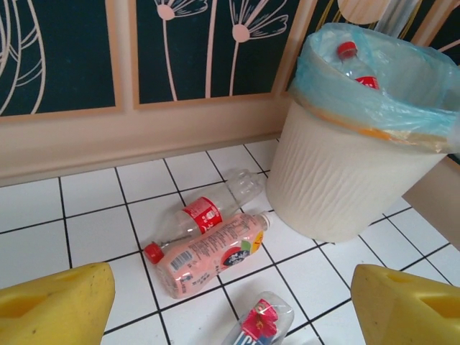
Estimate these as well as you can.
**Question:** gripper left of the pink bottle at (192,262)? Return JSON.
**Answer:** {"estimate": false}

**Question:** Should a helper move the ribbed cream bin at (334,179) left or right, as seen here, to put it in line with the gripper? Return JSON.
**Answer:** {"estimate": "left"}

**Question:** can you tell me if the ribbed cream bin at (334,179) is down or up from the pink bottle in the picture? Return JSON.
**Answer:** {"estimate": "up"}

